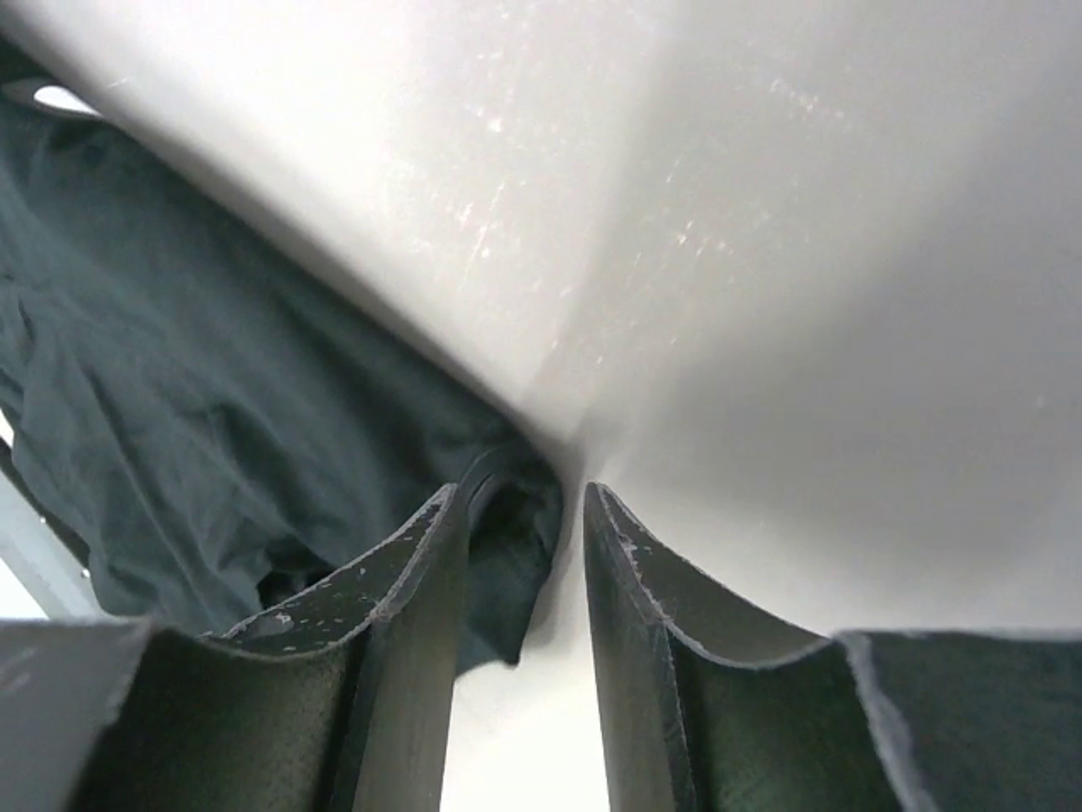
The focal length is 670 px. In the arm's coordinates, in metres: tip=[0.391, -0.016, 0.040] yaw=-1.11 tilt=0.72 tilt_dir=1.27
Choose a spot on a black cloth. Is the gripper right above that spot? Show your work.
Black cloth: pixel (224, 427)
Going straight down, the gripper lands at: (577, 459)
Offset right in the image: about -0.123 m
Offset up in the image: about -0.015 m, ignoring height (the point only appears above the landing spot because of the viewpoint)
Image right, in the arm's axes = (cos(yaw), sin(yaw)) = (cos(-1.11), sin(-1.11)) = (0.445, -0.896)
Image up, in the arm's axes = (-sin(yaw), cos(yaw)) = (0.896, 0.445)
Move = offset right * image right + offset up * image up = -0.123 * (0.445, -0.896) + (-0.015) * (0.896, 0.445) = (-0.068, 0.104) m
New position = tip + move = (0.391, -0.016) + (-0.068, 0.104) = (0.323, 0.088) m
Distance to move = sqrt((-0.068)^2 + 0.104^2) = 0.124 m
Lined up (within 0.02 m)? 0.124 >= 0.02, so no
